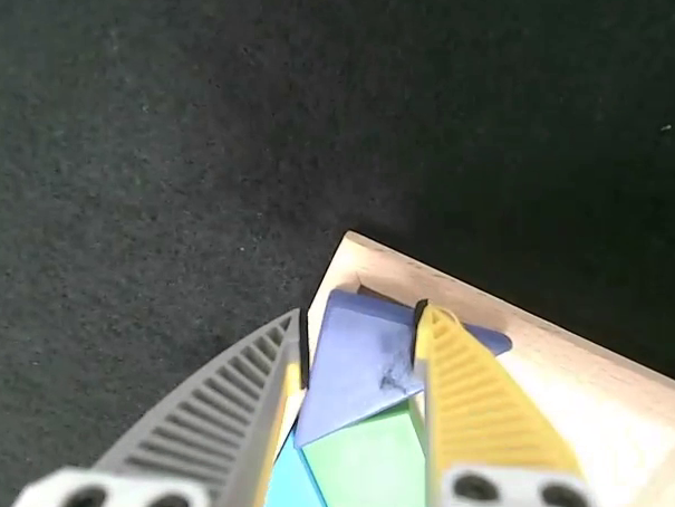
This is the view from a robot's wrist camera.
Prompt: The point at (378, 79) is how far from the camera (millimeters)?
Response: Approx. 110 millimeters.

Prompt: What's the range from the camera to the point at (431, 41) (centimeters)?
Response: Approx. 10.7 centimeters.

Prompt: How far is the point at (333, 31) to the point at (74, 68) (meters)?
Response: Approx. 0.060 meters.

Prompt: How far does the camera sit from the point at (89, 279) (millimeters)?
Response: Approx. 133 millimeters.

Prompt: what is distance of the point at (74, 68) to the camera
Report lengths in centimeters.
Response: Approx. 11.5 centimeters.

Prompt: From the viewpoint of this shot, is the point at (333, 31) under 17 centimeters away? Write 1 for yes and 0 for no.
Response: 1

